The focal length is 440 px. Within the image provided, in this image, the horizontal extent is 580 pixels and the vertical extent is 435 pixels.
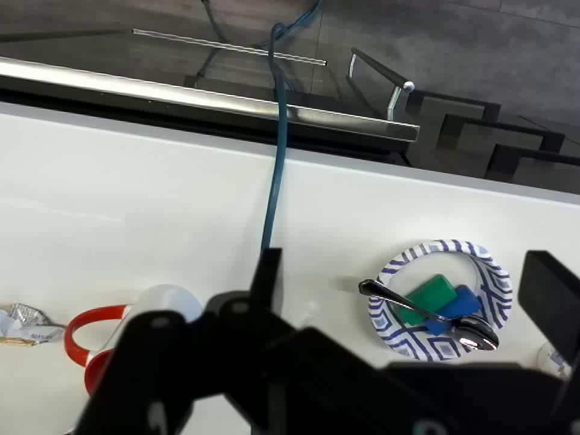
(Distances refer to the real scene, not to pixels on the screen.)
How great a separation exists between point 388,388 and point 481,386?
0.95 inches

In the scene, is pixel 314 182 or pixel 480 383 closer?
pixel 480 383

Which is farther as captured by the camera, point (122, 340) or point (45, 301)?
point (45, 301)

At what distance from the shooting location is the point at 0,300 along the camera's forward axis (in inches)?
20.31

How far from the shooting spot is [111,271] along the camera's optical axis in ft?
1.622

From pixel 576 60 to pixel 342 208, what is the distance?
1.110 metres

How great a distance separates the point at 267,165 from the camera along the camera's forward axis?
43.5 cm

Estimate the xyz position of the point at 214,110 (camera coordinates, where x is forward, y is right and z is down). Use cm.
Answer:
(47.0, -7.8, -11.2)

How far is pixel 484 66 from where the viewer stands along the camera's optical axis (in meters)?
1.193

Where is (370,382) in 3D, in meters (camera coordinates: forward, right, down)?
(0.080, 0.015, 0.030)

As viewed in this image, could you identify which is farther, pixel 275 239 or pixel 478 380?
pixel 275 239

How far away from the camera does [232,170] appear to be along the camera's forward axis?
1.440ft

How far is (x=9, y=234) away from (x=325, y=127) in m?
0.348

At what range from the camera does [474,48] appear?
3.859 feet

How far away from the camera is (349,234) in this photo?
18.32 inches

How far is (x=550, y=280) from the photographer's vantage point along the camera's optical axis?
0.133m

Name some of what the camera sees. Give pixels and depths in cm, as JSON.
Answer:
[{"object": "green sponge-like block", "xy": [431, 297], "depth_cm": 46.8}, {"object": "shiny metal spoon", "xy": [473, 333], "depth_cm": 45.9}]

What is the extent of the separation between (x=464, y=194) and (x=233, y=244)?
0.805ft
